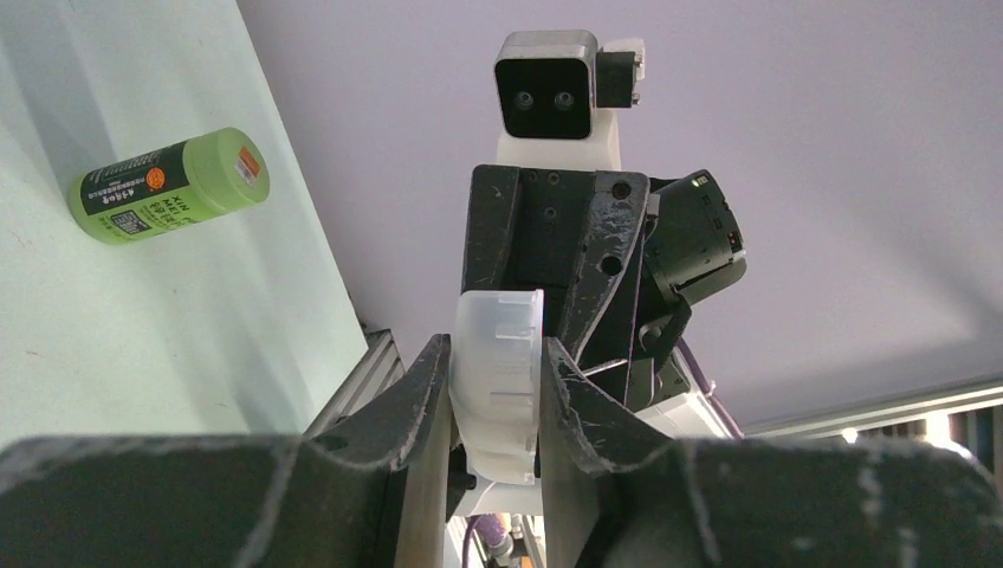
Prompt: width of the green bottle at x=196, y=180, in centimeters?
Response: About 4.7 cm across.

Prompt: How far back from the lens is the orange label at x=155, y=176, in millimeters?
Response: The camera is 302 mm from the orange label at x=155, y=176.

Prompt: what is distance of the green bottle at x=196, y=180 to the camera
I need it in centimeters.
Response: Roughly 30.1 cm from the viewpoint.

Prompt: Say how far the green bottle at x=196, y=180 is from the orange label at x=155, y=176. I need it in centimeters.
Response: Around 2.6 cm.

